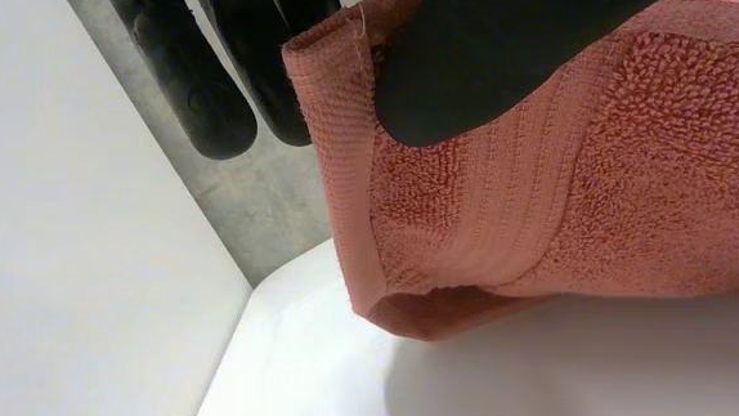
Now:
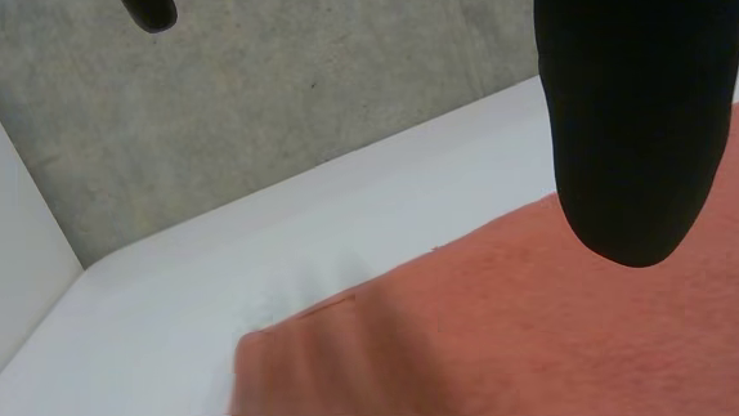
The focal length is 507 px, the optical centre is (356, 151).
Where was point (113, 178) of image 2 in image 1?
[268, 199]
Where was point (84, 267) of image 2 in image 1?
[253, 286]
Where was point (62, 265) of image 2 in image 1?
[235, 285]
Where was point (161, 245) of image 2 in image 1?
[322, 257]
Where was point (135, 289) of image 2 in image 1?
[312, 300]
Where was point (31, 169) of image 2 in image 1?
[196, 199]
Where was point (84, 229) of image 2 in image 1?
[247, 250]
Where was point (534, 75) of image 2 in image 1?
hidden
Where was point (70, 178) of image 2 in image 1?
[230, 203]
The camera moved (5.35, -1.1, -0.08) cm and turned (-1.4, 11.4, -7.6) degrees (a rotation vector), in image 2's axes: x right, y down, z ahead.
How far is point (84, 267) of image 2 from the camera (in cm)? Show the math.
Match in image 1: (253, 286)
Lens distortion: small
Corrected for the turn = (253, 286) rotated by (1.4, -11.4, 7.6) degrees = (126, 259)
Parallax in x = 126 − 84 = 42 px
Pixels from centre = 126 − 356 = -230 px
Depth = (focal length × move right − pixels from centre × move ahead) ÷ parallax = (507 × 5.35 − (-230) × (-0.08)) ÷ 42 = (2712.45 − 18.4) ÷ 42 = 2694.05 ÷ 42 = 64.1 cm
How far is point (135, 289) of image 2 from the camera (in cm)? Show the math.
Match in image 1: (312, 300)
Lens distortion: small
Corrected for the turn = (312, 300) rotated by (1.4, -11.4, 7.6) degrees = (189, 278)
Parallax in x = 189 − 135 = 54 px
Pixels from centre = 189 − 356 = -167 px
Depth = (focal length × move right − pixels from centre × move ahead) ÷ parallax = (507 × 5.35 − (-167) × (-0.08)) ÷ 54 = (2712.45 − 13.36) ÷ 54 = 2699.09 ÷ 54 = 50.0 cm
